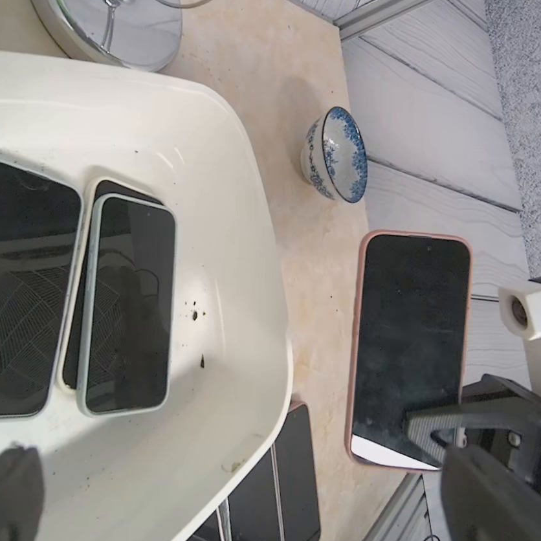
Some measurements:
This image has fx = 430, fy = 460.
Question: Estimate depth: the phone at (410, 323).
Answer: about 25.4 centimeters

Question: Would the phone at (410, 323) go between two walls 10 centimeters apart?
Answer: yes

